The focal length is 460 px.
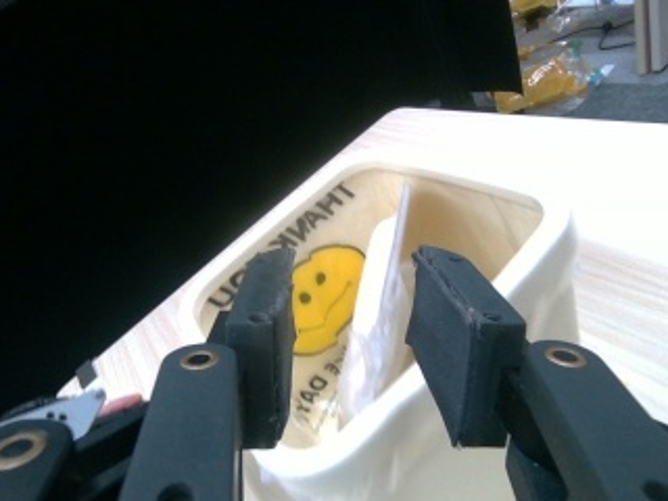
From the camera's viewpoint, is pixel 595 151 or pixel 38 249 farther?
pixel 38 249

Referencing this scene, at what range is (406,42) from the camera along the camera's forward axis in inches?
56.80

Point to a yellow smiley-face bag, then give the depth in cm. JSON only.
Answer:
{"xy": [324, 299], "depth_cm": 31.1}

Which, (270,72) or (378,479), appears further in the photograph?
(270,72)

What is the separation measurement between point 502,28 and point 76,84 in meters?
1.173

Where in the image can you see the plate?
(383, 303)

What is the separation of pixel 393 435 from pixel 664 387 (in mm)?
191

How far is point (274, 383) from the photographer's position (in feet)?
0.254

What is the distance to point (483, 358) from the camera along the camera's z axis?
75 millimetres

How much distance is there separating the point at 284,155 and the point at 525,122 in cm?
91.1

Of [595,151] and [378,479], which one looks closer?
[378,479]

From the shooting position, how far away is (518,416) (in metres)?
0.073

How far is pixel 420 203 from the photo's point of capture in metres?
0.263

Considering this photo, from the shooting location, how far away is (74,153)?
1032 mm

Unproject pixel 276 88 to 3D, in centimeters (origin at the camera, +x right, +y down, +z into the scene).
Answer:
(-16.1, -45.1, 125.6)

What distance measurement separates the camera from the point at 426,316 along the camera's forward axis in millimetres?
96

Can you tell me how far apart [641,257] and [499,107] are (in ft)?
5.097

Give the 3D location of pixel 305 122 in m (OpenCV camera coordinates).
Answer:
(-0.084, -0.377, 1.331)

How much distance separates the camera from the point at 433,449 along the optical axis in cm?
17.3
